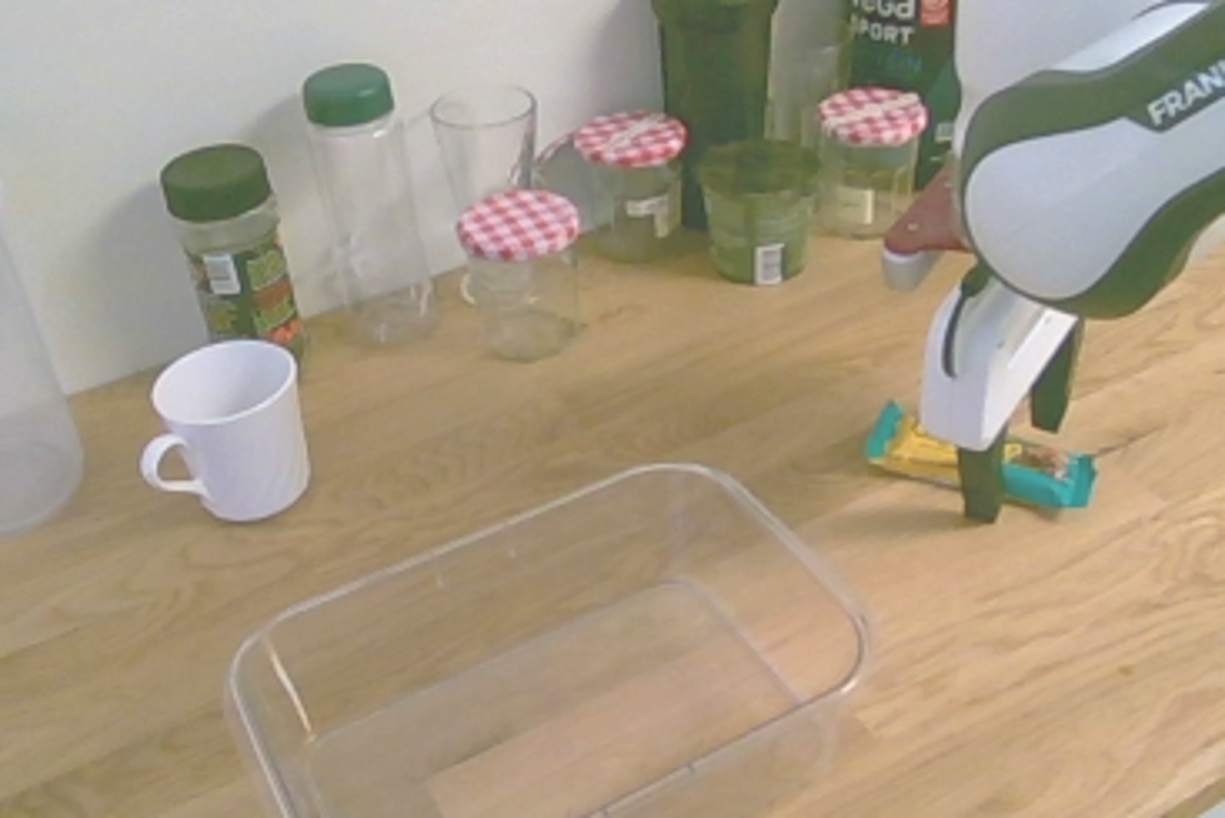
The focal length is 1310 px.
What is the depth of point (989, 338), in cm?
60.9
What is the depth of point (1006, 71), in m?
0.572
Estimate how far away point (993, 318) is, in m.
0.611
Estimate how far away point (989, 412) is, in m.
0.632
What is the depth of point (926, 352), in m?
0.629
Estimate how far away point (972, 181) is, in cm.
50.3
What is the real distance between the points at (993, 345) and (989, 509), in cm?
15.7
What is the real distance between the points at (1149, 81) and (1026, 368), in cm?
24.5
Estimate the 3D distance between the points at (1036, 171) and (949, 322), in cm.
13.5
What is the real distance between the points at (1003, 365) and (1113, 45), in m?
0.176
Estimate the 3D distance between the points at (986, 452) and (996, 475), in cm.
1.9
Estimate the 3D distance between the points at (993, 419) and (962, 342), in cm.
5.0
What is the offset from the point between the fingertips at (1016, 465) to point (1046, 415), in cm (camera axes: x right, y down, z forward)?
2.3, -2.9, 1.6
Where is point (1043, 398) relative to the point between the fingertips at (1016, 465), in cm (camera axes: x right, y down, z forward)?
1.9, -3.9, 1.0
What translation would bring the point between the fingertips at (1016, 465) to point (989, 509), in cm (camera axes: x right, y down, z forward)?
-2.6, 2.3, -3.6
